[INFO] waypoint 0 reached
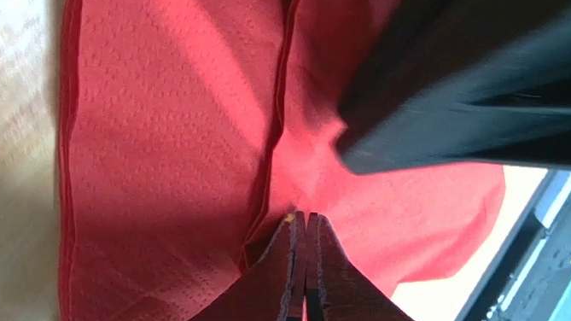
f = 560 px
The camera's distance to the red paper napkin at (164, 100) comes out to 10.9 cm.
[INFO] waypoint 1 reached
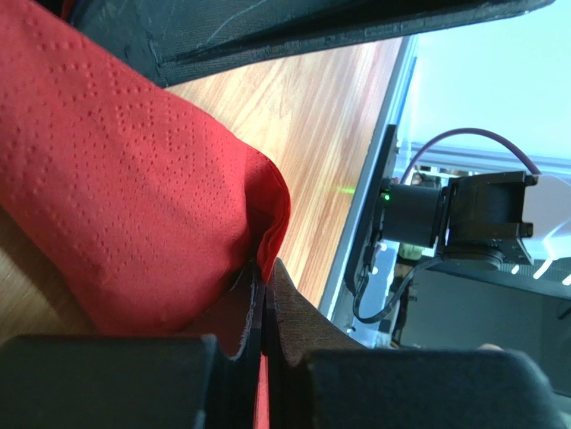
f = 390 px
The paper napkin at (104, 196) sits 6.6 cm from the camera.
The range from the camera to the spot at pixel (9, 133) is 5.2 cm.
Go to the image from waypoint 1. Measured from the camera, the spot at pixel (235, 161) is 9.2 cm away.
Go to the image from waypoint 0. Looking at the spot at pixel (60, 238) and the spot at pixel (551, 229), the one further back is the spot at pixel (551, 229).
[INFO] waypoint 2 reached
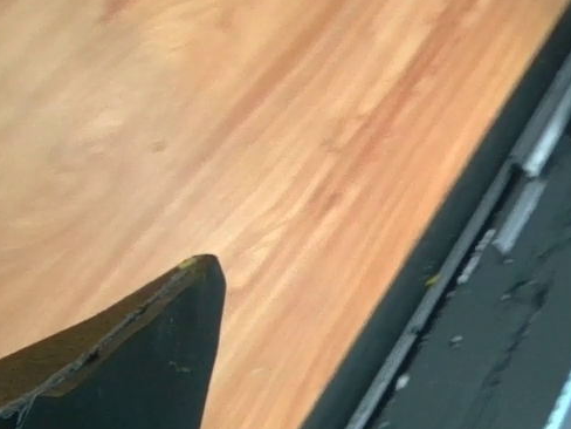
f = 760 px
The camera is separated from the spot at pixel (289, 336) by 39.2 cm.
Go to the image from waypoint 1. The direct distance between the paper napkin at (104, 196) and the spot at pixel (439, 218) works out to 36.7 cm.
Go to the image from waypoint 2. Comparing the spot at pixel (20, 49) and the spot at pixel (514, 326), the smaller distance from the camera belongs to the spot at pixel (20, 49).
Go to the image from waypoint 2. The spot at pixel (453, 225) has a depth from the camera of 44.6 cm.
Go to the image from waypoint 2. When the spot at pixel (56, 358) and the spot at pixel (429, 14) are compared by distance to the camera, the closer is the spot at pixel (56, 358).
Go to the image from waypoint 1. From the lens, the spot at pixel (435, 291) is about 433.6 cm away.
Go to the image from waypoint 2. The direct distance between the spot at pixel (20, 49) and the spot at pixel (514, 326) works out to 31.5 cm.
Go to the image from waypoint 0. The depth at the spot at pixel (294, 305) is 8.8 cm.
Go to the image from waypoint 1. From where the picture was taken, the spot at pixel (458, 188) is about 38.1 cm away.
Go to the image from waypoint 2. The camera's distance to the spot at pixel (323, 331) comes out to 40.2 cm.
